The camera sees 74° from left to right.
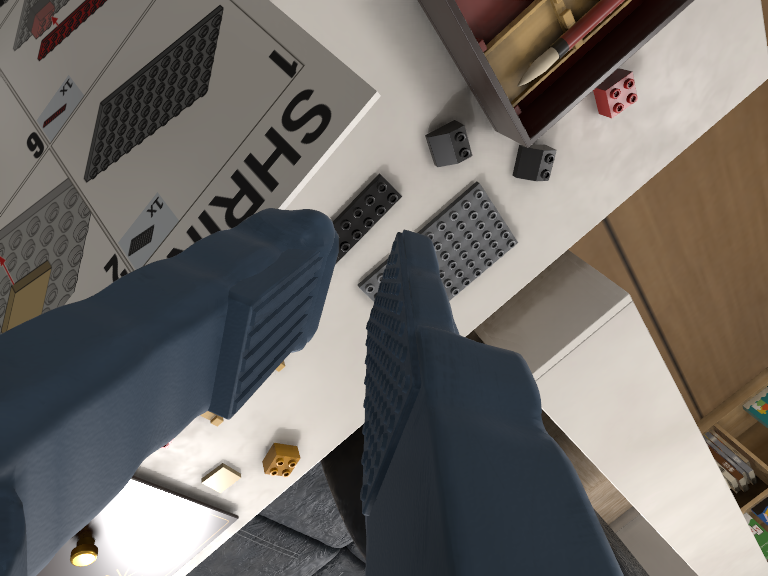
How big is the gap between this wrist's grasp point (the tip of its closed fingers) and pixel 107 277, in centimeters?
12.1

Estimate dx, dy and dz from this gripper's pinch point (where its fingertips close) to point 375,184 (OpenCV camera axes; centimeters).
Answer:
(-0.6, -9.2, 32.4)

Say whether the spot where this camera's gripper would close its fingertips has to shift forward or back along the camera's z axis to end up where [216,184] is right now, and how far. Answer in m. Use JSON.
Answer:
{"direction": "forward", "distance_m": 0.040}

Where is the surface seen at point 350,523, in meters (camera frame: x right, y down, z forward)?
(-0.044, 0.310, 0.674)

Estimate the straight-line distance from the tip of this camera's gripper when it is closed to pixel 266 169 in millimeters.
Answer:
63

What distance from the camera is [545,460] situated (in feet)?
0.22

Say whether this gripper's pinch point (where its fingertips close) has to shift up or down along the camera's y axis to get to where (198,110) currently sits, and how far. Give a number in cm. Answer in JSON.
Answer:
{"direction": "up", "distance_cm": 6.5}

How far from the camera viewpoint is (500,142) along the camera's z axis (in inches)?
19.65

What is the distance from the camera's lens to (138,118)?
0.21m

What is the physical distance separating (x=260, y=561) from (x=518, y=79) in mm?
1258

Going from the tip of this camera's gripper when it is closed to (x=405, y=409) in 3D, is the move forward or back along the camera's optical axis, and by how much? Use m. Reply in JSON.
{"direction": "back", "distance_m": 0.064}

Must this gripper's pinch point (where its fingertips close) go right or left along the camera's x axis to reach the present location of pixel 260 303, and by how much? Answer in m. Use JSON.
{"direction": "left", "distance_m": 0.021}

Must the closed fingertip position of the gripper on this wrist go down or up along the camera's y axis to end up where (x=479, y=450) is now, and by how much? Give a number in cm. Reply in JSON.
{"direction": "down", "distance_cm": 2.3}

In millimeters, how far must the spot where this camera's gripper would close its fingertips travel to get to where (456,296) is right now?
447

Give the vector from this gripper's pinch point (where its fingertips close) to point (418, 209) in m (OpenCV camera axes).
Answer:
(0.035, -0.075, 0.361)

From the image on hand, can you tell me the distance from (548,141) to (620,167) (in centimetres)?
11.0

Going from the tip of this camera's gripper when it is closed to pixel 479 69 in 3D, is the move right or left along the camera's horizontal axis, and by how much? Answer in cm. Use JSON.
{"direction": "right", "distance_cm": 7.6}

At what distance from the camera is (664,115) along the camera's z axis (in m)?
0.55

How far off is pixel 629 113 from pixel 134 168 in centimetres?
50.4

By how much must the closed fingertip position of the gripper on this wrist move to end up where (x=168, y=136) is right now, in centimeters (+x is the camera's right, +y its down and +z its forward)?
(-8.2, -5.6, 5.4)
